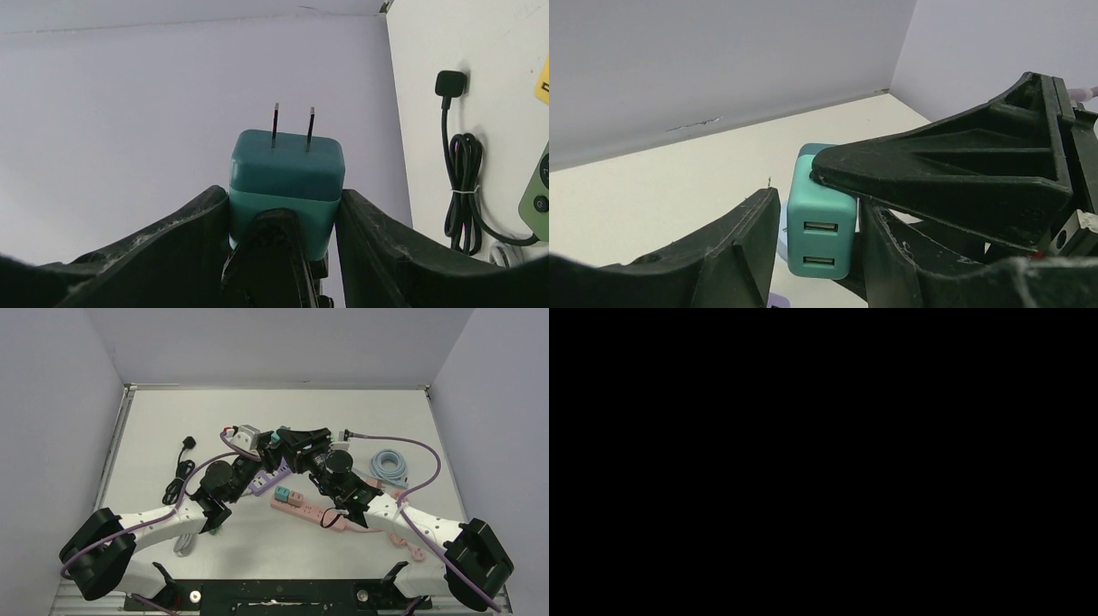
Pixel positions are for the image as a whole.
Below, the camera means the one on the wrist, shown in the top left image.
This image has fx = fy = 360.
whats the distance to the teal plug at (286, 173) from the gripper fingers
Tell me briefly.
=> Distance from the claw tips to the teal plug at (286, 173) is estimated at 2.7 cm.
